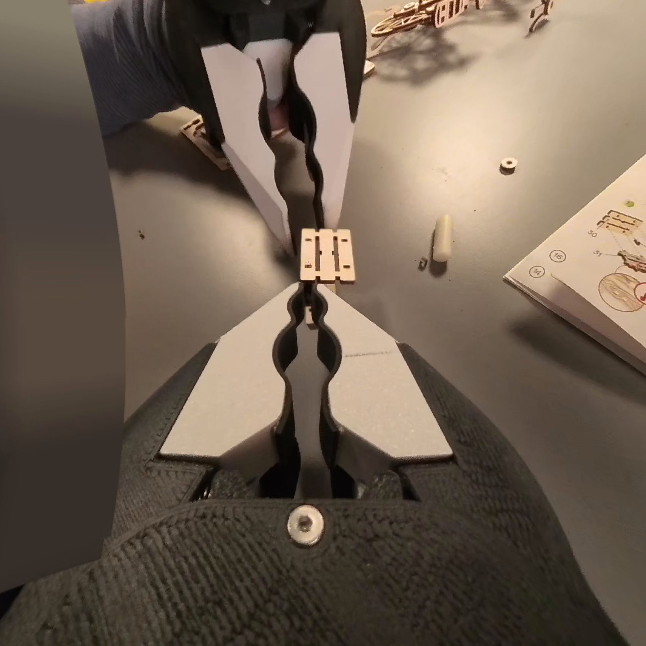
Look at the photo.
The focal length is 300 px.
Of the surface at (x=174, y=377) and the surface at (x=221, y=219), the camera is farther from the surface at (x=221, y=219).
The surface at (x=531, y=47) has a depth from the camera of 24.4 centimetres.
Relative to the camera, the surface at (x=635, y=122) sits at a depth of 19.6 centimetres.
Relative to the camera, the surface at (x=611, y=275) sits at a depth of 14.0 centimetres.
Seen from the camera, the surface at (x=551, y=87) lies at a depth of 22.1 centimetres.
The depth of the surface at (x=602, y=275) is 14.0 centimetres.
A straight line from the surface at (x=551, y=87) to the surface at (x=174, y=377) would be 30.8 centimetres long.
